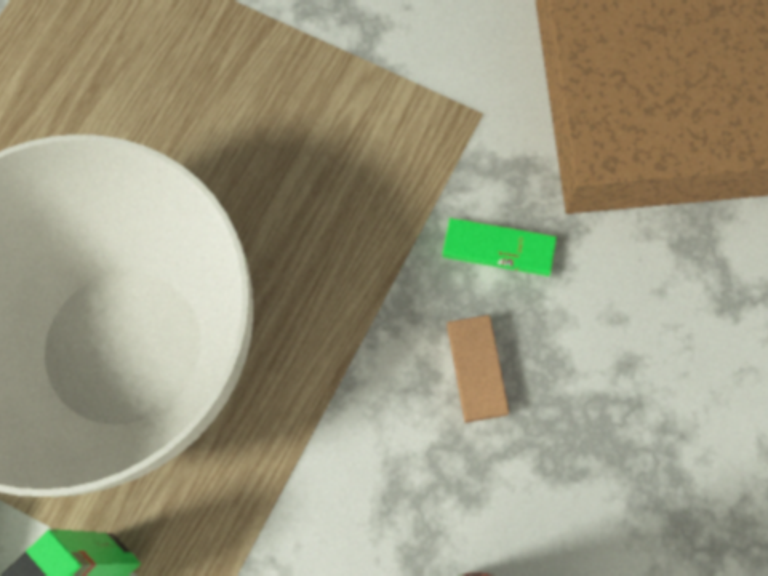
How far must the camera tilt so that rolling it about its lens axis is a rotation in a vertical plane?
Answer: about 74°
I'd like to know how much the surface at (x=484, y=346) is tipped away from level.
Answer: about 0°
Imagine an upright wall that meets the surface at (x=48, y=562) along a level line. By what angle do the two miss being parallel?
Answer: about 90°
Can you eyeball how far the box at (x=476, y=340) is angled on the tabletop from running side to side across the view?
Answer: about 81°
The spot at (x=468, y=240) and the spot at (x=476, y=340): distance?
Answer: about 6 centimetres
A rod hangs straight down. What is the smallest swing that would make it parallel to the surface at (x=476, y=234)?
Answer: about 90°
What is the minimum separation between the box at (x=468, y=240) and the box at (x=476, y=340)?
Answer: about 3 centimetres
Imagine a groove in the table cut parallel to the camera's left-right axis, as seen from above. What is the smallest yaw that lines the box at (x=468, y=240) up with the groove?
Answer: about 12°
